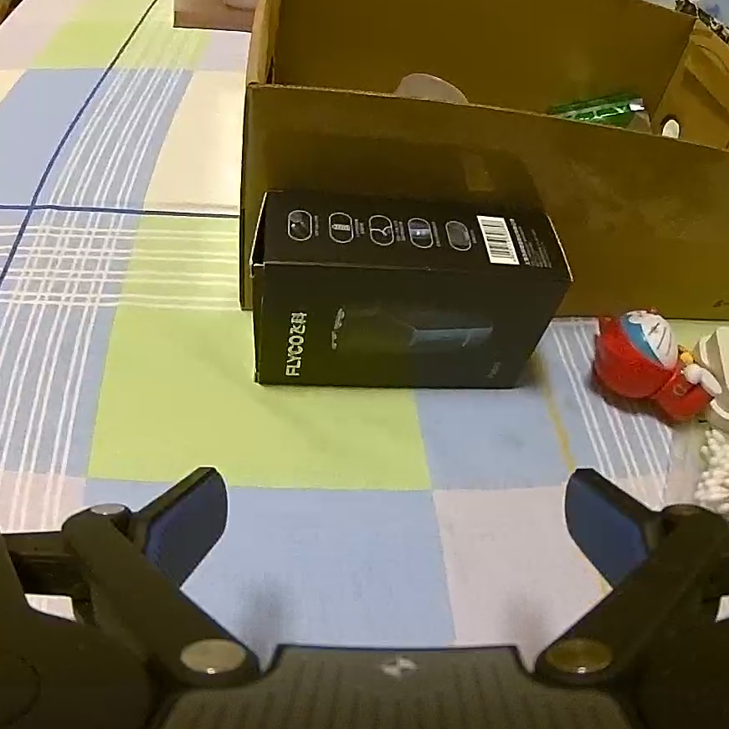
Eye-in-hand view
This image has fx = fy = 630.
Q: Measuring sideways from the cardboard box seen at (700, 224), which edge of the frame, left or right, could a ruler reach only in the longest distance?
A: Left
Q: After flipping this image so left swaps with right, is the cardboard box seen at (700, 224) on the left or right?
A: Left
